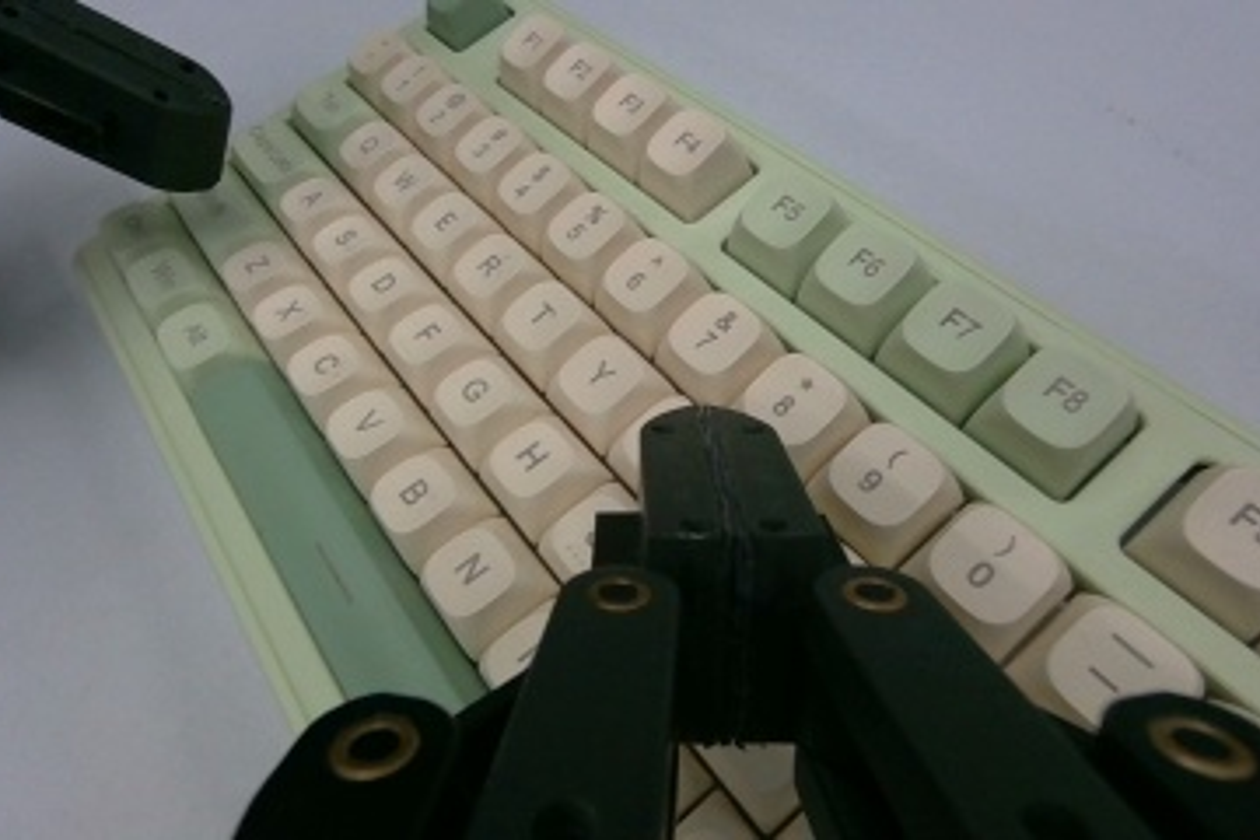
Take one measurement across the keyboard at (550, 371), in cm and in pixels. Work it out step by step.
Real size ≈ 22.1 cm
Edge pixels: (111, 340), (1228, 420)
Size in pixels = sqrt((1228 - 111)^2 + (420 - 340)^2) = 1120 px
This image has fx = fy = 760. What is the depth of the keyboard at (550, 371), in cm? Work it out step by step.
Distance from the camera = focal length * real size / size in pixels = 760 * 22.1 / 1120 = 15.0 cm
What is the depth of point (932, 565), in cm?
10.8
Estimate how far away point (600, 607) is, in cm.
6.8
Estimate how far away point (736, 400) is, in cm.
13.0
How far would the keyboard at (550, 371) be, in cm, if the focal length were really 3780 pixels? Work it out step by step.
Distance from the camera = focal length * real size / size in pixels = 3780 * 22.1 / 1120 = 74.6 cm
